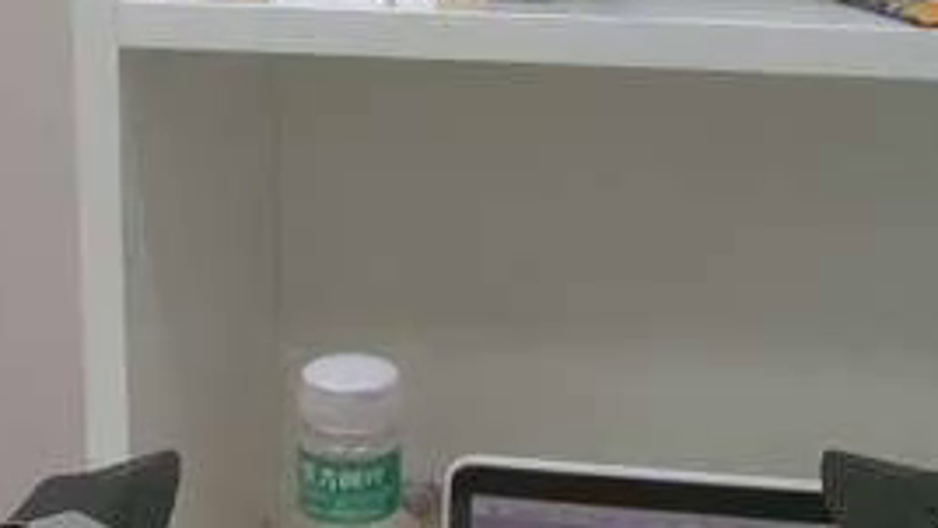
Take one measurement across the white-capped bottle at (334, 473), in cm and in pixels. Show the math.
Real size ≈ 4.1 cm
Edge pixels: (295, 472), (400, 475)
Size in the image = √((400 - 295)² + (475 - 472)²) = 105 px
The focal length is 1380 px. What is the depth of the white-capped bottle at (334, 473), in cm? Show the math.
Distance from the camera = focal length · real size / size in the image = 1380 · 4.1 / 105 = 53.9 cm
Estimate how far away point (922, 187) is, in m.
0.724
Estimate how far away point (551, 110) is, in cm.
74.6
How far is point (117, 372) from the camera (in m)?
0.549
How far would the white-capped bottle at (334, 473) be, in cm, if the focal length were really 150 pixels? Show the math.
Distance from the camera = focal length · real size / size in the image = 150 · 4.1 / 105 = 5.9 cm
